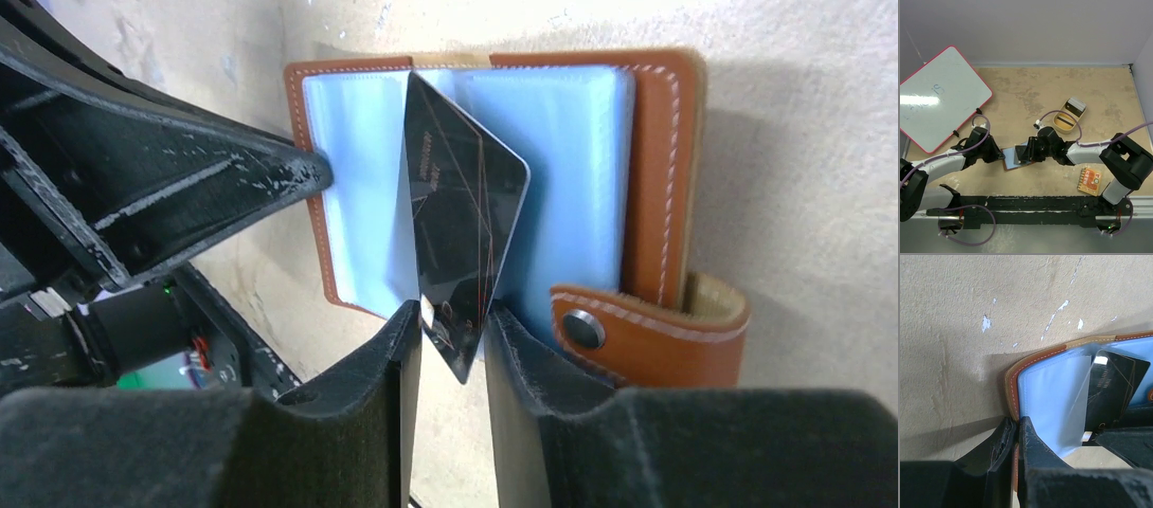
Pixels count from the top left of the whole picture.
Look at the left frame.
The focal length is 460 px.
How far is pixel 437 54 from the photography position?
14.0cm

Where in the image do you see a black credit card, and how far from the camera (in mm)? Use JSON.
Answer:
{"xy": [465, 212], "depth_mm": 118}

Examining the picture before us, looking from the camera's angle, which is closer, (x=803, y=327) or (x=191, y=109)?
(x=803, y=327)

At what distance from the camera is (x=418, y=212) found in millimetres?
135

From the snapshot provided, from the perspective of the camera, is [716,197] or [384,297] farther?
[384,297]

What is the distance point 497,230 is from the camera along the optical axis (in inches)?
4.38

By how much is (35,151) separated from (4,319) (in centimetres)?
23.4

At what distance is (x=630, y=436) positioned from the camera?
34 mm

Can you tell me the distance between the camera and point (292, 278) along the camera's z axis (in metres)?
0.259

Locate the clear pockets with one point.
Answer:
(573,137)

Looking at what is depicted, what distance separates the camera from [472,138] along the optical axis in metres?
0.108

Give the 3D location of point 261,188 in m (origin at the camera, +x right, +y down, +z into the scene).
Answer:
(-0.074, -0.027, 0.172)

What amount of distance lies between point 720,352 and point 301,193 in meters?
0.150

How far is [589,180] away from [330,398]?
2.54 inches

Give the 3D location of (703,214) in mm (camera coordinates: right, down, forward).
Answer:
(56, -11, 105)

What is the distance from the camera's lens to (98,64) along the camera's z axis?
0.520ft

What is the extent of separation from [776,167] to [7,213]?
0.204m

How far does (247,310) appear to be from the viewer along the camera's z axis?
0.323 meters

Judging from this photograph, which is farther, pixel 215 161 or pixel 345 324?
pixel 345 324
